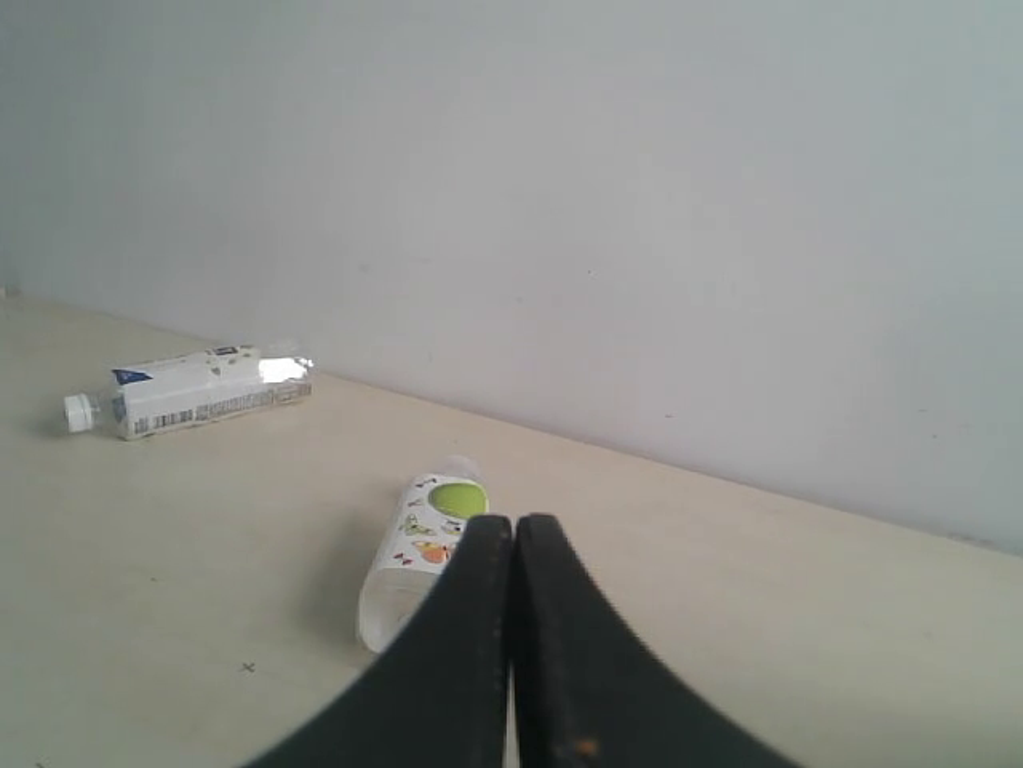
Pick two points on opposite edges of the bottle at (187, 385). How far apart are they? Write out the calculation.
Physical size ≈ 6.1 cm
Endpoints: (181, 357), (196, 424)
Size in the image = √((196 − 181)² + (424 − 357)²) = 69 px
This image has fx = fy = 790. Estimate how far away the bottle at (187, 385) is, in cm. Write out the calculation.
Distance = focal length × physical size ÷ size in the image = 790 × 6.1 ÷ 69 = 69.8 cm
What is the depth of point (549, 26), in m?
0.64
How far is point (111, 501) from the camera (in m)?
0.59
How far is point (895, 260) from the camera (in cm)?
59.5
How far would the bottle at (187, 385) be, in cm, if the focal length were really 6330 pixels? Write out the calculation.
Distance = focal length × physical size ÷ size in the image = 6330 × 6.1 ÷ 69 = 559.6 cm
